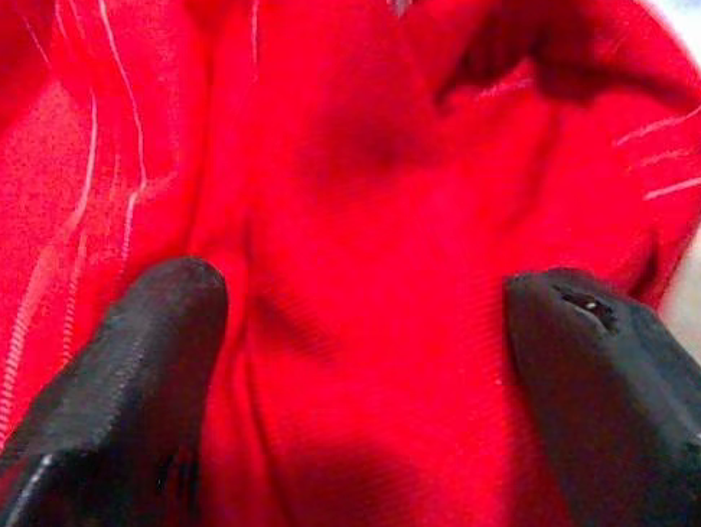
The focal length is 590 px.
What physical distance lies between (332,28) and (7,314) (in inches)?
3.16

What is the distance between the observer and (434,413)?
95mm

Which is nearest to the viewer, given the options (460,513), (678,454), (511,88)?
(678,454)

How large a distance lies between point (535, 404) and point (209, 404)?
0.052m

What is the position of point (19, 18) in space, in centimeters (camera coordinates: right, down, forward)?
(-9.9, -7.4, 16.8)

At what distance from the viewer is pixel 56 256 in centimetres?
11.3

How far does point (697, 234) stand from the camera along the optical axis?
0.116 meters

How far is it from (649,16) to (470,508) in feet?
0.298

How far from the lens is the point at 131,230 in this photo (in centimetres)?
11.1

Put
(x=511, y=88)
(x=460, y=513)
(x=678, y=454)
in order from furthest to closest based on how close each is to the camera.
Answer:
(x=511, y=88), (x=460, y=513), (x=678, y=454)

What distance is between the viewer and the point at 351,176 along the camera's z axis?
0.106 metres

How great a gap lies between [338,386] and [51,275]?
5.9cm

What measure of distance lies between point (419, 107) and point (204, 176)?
1.80 inches

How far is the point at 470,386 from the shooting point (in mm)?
97

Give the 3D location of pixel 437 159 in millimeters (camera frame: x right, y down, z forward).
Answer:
(17, -20, 112)

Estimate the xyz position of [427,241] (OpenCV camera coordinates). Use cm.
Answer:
(1.4, -0.4, 10.6)

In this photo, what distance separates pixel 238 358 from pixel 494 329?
0.045 metres

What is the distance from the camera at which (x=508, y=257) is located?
0.361ft

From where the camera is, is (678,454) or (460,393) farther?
(460,393)

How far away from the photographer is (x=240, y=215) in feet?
0.369

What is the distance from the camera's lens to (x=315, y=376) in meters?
0.099

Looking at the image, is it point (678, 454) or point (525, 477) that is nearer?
point (678, 454)

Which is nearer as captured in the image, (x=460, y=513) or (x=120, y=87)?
(x=460, y=513)
